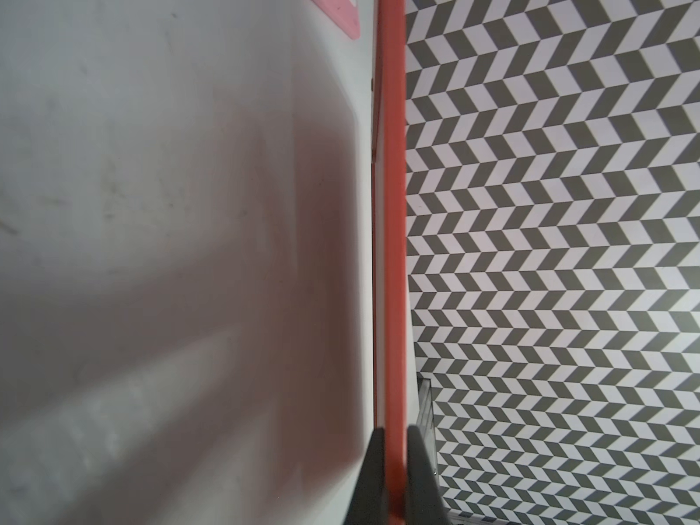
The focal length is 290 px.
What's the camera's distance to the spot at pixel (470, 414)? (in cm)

That's 48.4 cm.

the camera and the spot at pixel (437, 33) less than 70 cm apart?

Yes

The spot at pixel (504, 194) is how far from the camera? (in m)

Its depth is about 0.373 m.

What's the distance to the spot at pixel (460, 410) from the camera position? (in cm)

Looks like 48.8 cm.

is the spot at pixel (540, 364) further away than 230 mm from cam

Yes

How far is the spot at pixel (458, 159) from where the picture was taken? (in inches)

Around 15.0 in.

